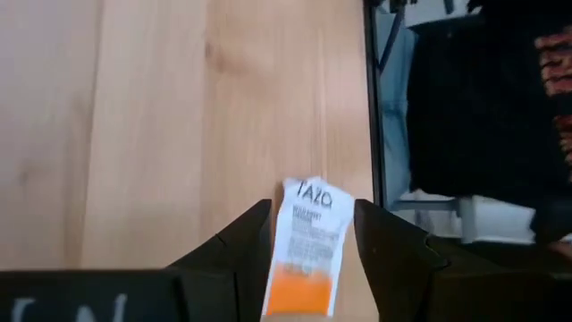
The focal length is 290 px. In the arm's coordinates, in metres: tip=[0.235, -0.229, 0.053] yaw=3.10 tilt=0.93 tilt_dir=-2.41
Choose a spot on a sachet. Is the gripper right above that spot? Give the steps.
Sachet: pixel (306, 246)
Spot straight below the gripper: (233, 219)
Offset right in the picture: about 0.048 m
Offset up in the picture: about -0.015 m
Picture right, in the arm's axes = (cos(yaw), sin(yaw)) = (cos(3.10), sin(3.10)) = (-0.999, 0.042)
Picture up, in the arm's axes = (-sin(yaw), cos(yaw)) = (-0.042, -0.999)
Move = offset right * picture right + offset up * picture up = 0.048 * (-0.999, 0.042) + (-0.015) * (-0.042, -0.999) = (-0.047, 0.017) m
Goal = tip + move = (0.235, -0.229) + (-0.047, 0.017) = (0.188, -0.212) m
Length of the move = sqrt((-0.047)^2 + 0.017^2) = 0.050 m
Lined up (within 0.02 m)? 0.050 >= 0.02, so no
